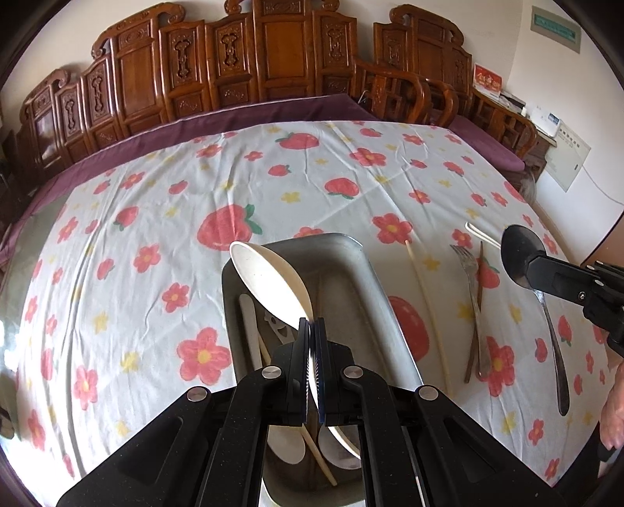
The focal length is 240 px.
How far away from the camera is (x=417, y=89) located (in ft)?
1.753

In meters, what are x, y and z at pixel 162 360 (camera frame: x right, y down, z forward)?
(-0.144, 0.093, 0.186)

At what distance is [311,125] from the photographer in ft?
1.525

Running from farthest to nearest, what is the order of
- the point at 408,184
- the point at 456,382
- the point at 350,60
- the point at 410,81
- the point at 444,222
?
the point at 350,60
the point at 410,81
the point at 408,184
the point at 444,222
the point at 456,382

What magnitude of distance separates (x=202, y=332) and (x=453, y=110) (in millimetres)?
883

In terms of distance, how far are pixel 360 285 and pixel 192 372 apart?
0.177 m

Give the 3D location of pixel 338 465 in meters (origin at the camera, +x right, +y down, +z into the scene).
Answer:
(0.020, 0.152, 0.134)

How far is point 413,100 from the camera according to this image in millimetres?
621

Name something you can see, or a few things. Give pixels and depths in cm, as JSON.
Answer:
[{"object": "chopstick", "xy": [318, 454], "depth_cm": 14.2}, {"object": "grey metal tray", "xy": [374, 281], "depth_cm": 18.8}, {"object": "cream plastic spoon", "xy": [269, 283], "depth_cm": 14.8}]

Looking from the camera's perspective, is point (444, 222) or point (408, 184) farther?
point (408, 184)

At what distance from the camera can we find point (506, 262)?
0.345 ft

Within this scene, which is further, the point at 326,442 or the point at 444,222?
the point at 444,222

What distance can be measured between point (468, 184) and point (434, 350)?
352 millimetres

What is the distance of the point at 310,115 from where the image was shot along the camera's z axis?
2.474 feet

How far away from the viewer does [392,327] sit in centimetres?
17.3

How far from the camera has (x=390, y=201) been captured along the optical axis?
32.4 centimetres

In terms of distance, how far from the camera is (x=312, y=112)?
2.571ft
